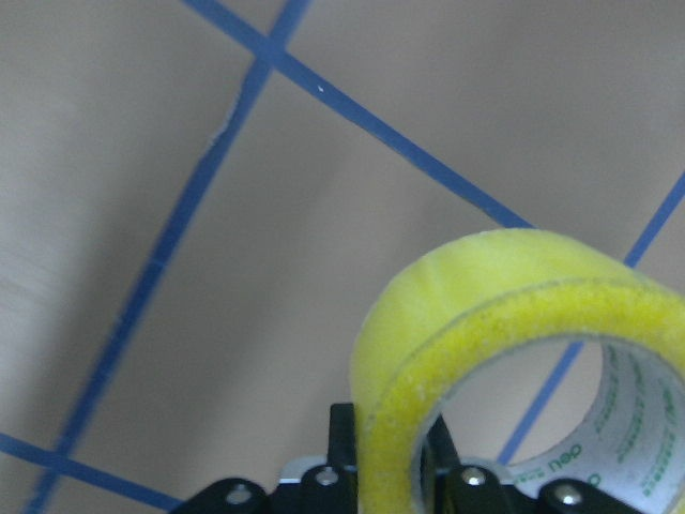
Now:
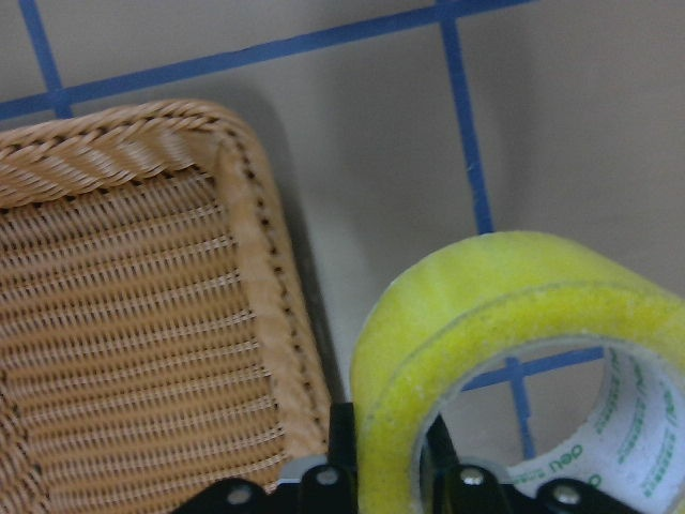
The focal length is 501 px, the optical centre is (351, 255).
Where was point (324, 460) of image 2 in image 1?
on the gripper
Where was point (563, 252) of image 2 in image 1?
moved
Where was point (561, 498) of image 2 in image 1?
on the gripper
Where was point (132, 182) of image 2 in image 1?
out of view
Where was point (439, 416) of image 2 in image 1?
on the gripper
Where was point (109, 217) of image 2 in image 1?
out of view
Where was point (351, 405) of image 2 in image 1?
on the gripper
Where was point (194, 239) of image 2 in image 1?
out of view
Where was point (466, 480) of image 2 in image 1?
on the gripper
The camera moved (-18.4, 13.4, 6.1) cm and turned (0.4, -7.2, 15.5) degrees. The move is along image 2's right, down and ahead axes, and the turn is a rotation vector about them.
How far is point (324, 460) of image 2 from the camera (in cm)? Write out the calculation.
In image 1: it moves with the camera, so can't triangulate
Estimated depth ≈ 11.9 cm
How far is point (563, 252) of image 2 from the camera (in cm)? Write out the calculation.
In image 1: it moved, so can't triangulate
Estimated depth ≈ 13.5 cm
